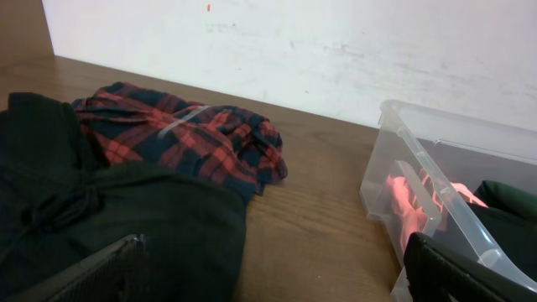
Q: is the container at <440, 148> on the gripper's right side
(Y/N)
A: Y
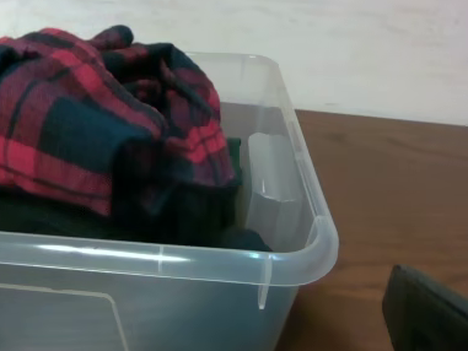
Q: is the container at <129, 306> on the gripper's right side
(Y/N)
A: N
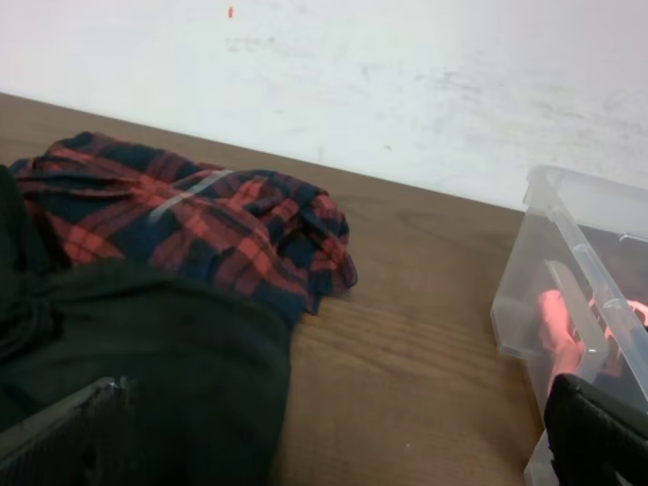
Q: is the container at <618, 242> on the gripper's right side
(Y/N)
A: Y
